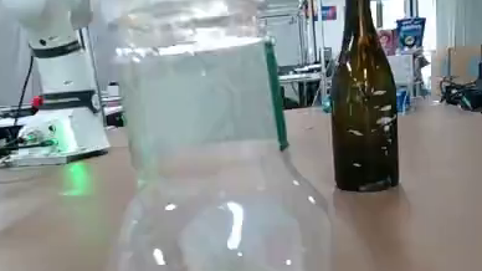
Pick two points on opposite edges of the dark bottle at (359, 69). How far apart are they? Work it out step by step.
Physical size ≈ 6.6 cm
Edge pixels: (335, 70), (388, 68)
Apparent size = √((388 − 335)² + (70 − 68)²) = 53 px
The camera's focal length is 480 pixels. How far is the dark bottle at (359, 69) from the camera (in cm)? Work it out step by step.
Depth = focal length × physical size / apparent size = 480 × 6.6 / 53 = 59.8 cm
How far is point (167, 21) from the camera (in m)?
0.104
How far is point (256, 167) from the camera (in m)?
0.112
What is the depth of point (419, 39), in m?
1.442
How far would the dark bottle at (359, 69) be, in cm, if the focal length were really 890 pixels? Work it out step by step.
Depth = focal length × physical size / apparent size = 890 × 6.6 / 53 = 110.8 cm
